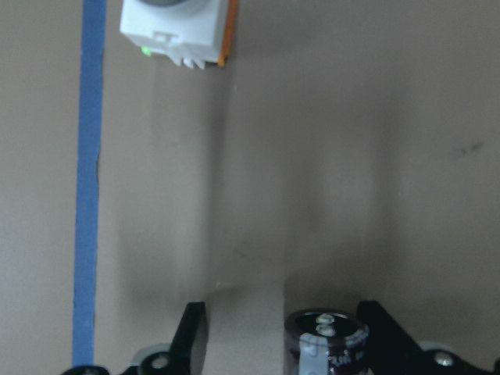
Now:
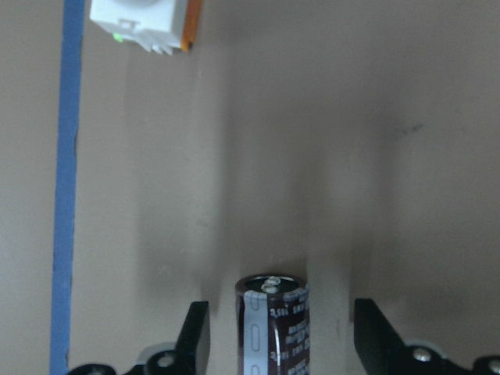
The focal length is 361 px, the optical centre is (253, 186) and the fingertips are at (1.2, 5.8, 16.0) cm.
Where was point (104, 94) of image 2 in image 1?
[128, 113]
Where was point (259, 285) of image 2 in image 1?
[314, 325]
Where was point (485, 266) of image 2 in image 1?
out of view
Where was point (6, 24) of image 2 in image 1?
[19, 36]
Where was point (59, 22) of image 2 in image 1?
[78, 34]
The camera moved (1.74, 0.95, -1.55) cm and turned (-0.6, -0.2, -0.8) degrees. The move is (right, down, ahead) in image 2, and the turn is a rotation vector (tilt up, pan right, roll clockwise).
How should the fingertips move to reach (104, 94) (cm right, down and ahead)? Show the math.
In image 1: (128, 113)
Lens distortion: small
Corrected for the turn = (128, 113) rotated by (0.6, 0.2, 0.8) degrees = (130, 107)
Disparity in x = 130 − 104 = 26 px
Pixels from centre = 130 − 253 = -123 px
Depth = (focal length × move right − pixels from centre × move ahead) ÷ disparity = (361 × 1.74 − (-123) × (-1.55)) ÷ 26 = (628.14 − 190.65) ÷ 26 = 437.49 ÷ 26 = 16.8 cm
Right of the camera = (x − centre x) × depth ÷ focal length = (104 − 253) × 16.8 ÷ 361 = -6.9 cm
Down from the camera = (y − centre y) × depth ÷ focal length = (94 − 186) × 16.8 ÷ 361 = -4.3 cm
From the fingertips = (right, down, depth) − fingertips = (-6.9, -4.3, 16.8) − (1.2, 5.8, 16.0) = (-8.1, -10.1, 0.8) cm
Is that point where the fingertips would close? no
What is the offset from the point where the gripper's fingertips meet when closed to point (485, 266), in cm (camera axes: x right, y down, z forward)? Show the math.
In image 1: out of view, so can't triangulate
Depth by eye ≈ 15.5 cm
Right of the camera = (x − centre x) × depth ÷ focal length = (485 − 253) × 15.5 ÷ 361 = 10.0 cm
Down from the camera = (y − centre y) × depth ÷ focal length = (266 − 186) × 15.5 ÷ 361 = 3.4 cm
From the fingertips = (right, down, depth) − fingertips = (10.0, 3.4, 15.5) − (1.2, 5.8, 16.0) = (8.8, -2.4, -0.5) cm
Is that point where the fingertips would close? no
